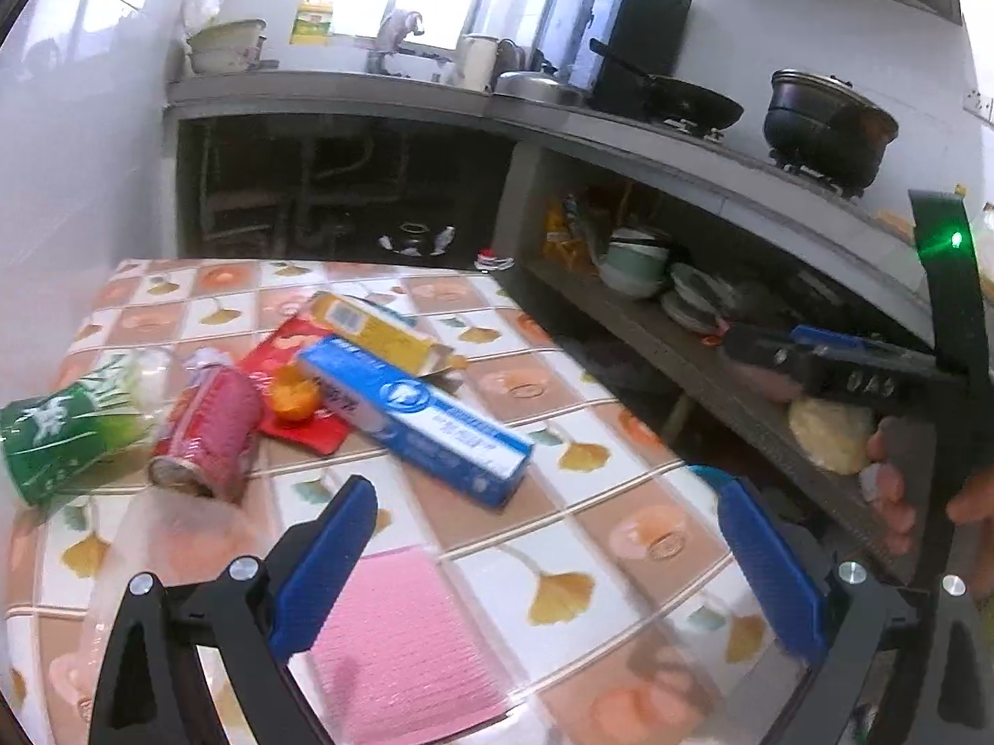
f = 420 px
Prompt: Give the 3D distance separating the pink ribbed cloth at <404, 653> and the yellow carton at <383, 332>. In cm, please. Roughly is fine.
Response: Around 24 cm.

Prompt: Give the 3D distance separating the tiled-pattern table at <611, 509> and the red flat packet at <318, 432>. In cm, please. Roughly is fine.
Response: Around 23 cm.

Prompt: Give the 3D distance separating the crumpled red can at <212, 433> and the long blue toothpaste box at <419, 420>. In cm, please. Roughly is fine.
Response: Around 14 cm.

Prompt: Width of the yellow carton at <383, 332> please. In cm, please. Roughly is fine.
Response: About 4 cm.

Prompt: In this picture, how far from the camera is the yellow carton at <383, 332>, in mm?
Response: Roughly 326 mm.

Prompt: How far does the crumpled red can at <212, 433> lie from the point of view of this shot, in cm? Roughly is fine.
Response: About 19 cm.

